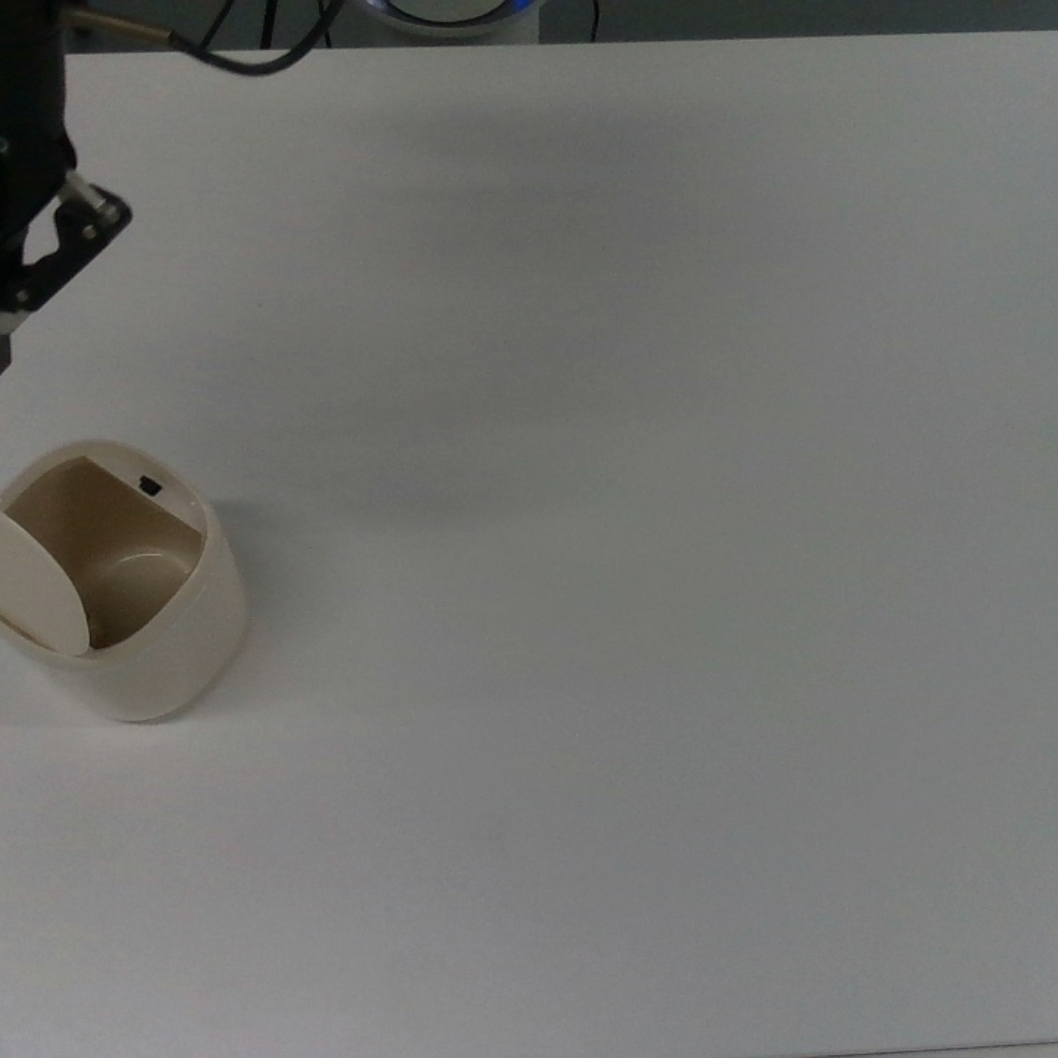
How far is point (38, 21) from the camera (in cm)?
49.0
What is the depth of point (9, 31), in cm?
48.2
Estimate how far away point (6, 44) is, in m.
0.484
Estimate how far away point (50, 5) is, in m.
0.501
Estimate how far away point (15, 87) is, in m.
0.495
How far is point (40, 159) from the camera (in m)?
0.522
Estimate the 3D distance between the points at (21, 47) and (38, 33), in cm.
1.0
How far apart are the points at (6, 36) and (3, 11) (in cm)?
0.9
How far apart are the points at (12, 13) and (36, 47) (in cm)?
1.7
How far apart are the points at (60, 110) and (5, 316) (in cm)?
9.9
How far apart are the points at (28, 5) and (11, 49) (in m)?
0.018
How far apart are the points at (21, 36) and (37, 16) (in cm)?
1.0
